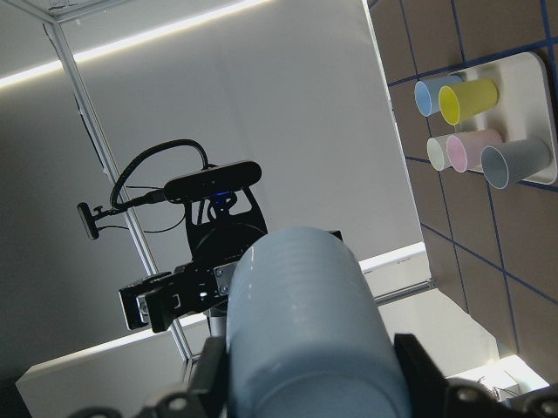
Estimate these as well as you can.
Is the spot at pixel (x=463, y=246) out past 19 inches from the camera?

yep

Please tell me the depth of the spot at pixel (x=404, y=49) as seen from the camera. Answer in inches. A rough figure will do.

Roughly 43 inches from the viewpoint.

Range to the spot at pixel (x=52, y=302)? Answer in inches. A rough figure will do.

The depth is 99 inches.

distance from camera to the spot at pixel (x=215, y=32)? Answer in inches. A rough figure will do.

I'd estimate 88 inches.

the depth at the spot at pixel (x=507, y=79)? Answer in inches. A rough figure will do.

The camera is 28 inches from the spot at pixel (x=507, y=79).

